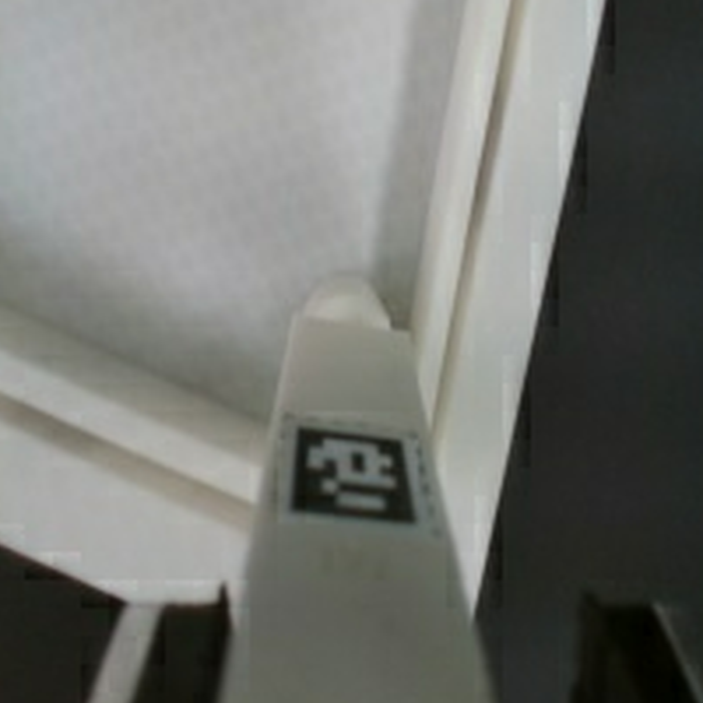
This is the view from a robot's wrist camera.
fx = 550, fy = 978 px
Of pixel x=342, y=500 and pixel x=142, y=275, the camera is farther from pixel x=142, y=275.
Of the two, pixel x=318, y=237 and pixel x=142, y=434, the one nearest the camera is pixel x=142, y=434.
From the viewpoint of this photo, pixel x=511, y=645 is 20.3 centimeters away.
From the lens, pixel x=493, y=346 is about 15.9 centimeters away.
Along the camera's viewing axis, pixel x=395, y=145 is 17.8 centimeters out.
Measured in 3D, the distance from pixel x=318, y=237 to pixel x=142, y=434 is 6.3 centimeters.
